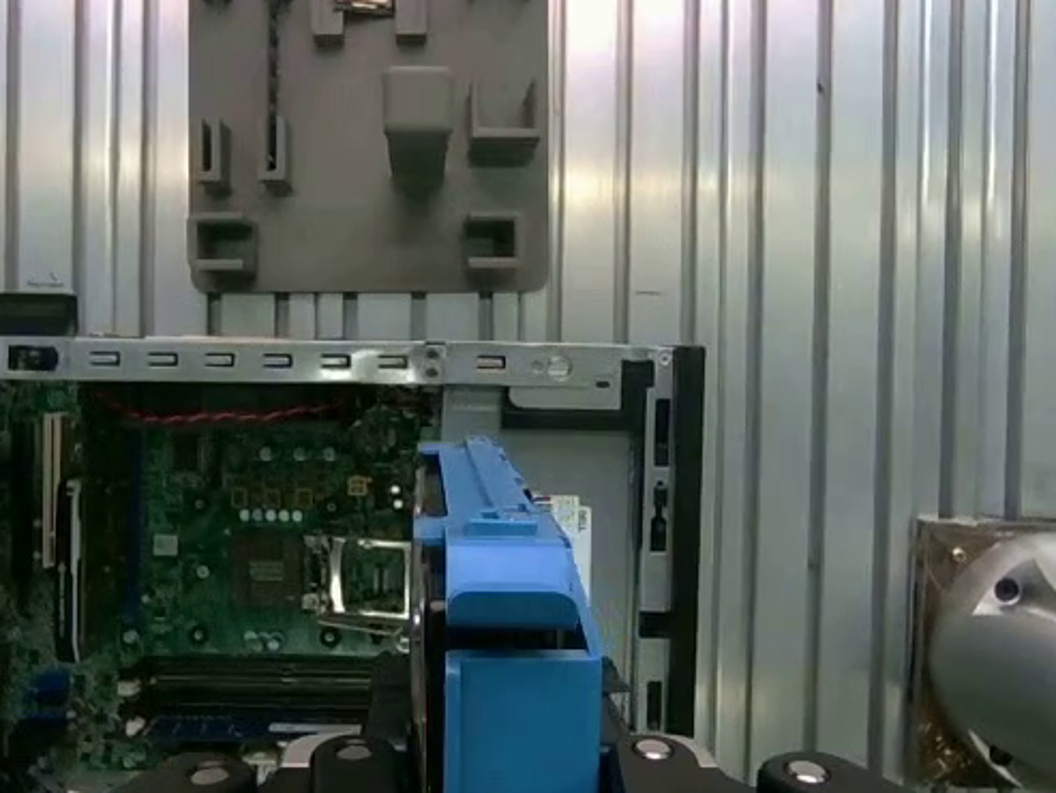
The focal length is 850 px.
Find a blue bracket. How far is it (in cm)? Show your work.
Position in the image: (525, 652)
Endpoints: (448, 651), (599, 637)
Apparent span = √((599 - 448)² + (651 - 637)²) = 152 px
Actual span ≈ 2.0 cm
Depth = focal length × actual span / apparent span = 850 × 2.0 / 152 = 11.2 cm
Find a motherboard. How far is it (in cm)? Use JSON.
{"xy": [202, 560], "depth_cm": 48.4}
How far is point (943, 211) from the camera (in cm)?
50.4
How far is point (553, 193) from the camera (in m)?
0.502
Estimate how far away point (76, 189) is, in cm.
49.8
